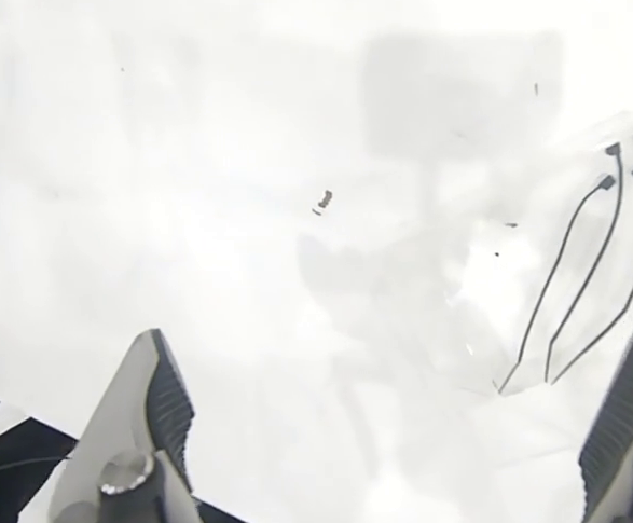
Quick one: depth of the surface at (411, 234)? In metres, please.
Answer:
Around 0.190 m
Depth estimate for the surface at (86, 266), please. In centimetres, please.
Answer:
Around 26.5 cm
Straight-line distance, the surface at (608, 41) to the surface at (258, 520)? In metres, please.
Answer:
Around 0.287 m
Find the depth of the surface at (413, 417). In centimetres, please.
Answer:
Around 21.4 cm
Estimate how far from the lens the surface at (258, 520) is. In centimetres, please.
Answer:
Around 27.7 cm
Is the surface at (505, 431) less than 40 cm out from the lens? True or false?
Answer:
True
